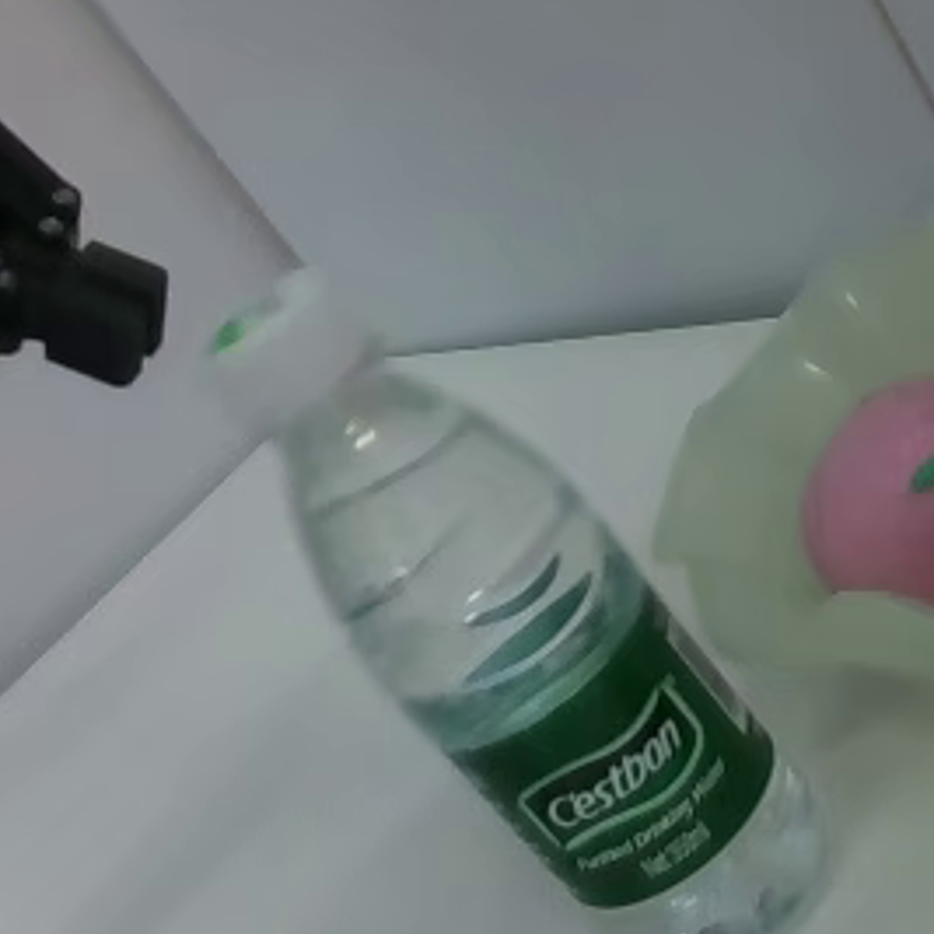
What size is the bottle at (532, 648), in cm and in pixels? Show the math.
Real size ≈ 18.1 cm
Endpoints: (239, 319), (783, 930)
Size in pixels = √((783 − 239)² + (930 − 319)²) = 818 px
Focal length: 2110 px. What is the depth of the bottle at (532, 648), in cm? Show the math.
Distance = focal length × real size ÷ size in pixels = 2110 × 18.1 ÷ 818 = 46.7 cm
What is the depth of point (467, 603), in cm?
43.6
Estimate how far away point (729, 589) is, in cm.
52.8
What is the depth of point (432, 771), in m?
0.643
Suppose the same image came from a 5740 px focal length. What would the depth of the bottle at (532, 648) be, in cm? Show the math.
Distance = focal length × real size ÷ size in pixels = 5740 × 18.1 ÷ 818 = 127.0 cm
